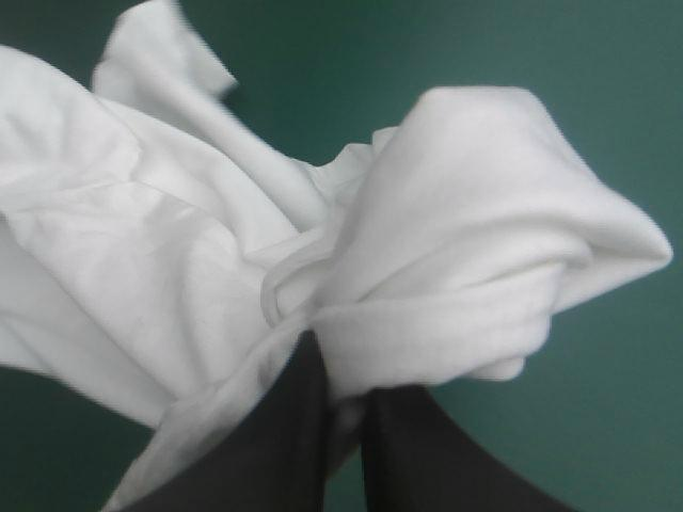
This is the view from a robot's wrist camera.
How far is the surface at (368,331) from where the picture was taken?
9.7cm
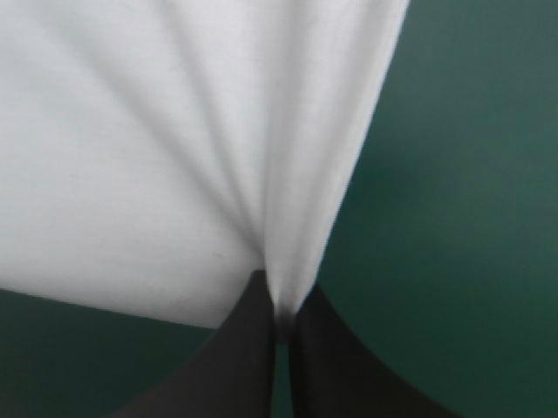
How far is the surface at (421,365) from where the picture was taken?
20.1cm
